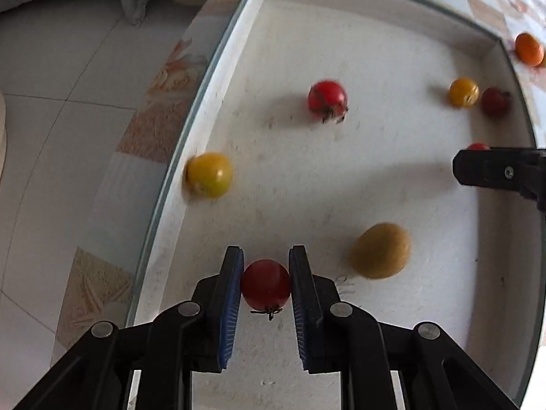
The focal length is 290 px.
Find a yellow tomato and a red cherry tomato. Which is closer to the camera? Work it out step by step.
Yellow tomato: pixel (209, 174), depth ≈ 13.0 cm
Red cherry tomato: pixel (265, 283), depth ≈ 10.3 cm
Compare the depths: 10.3 < 13.0
Answer: red cherry tomato
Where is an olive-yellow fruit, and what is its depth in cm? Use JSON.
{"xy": [380, 250], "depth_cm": 11.1}
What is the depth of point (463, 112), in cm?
16.7
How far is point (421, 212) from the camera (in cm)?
14.2
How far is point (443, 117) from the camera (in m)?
0.165
